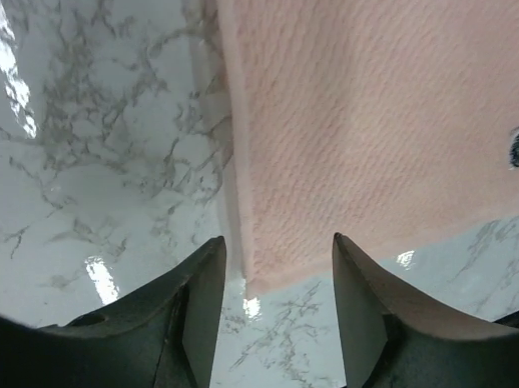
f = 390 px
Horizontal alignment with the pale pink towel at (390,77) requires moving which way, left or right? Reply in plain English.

Compared with the jaws, the pale pink towel at (390,77) is off to the right.

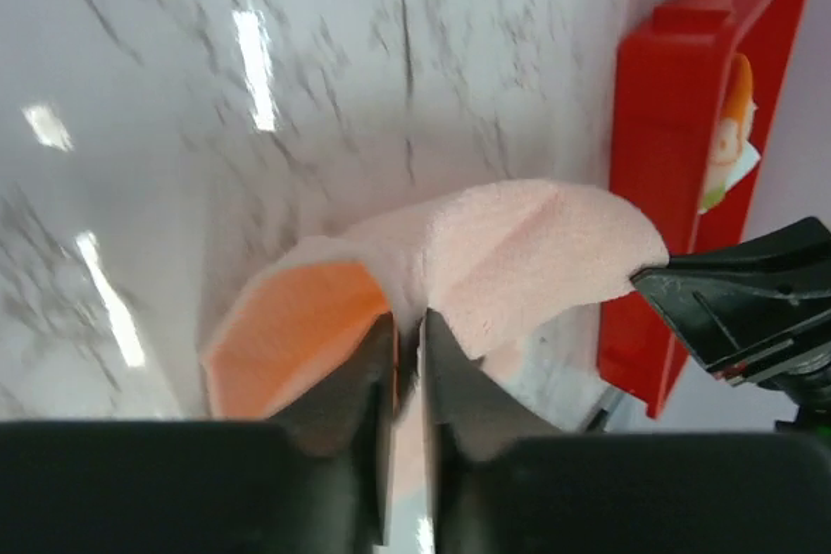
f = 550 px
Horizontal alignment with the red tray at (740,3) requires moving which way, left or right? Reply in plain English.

Compared with the jaws, the red tray at (740,3) is off to the right.

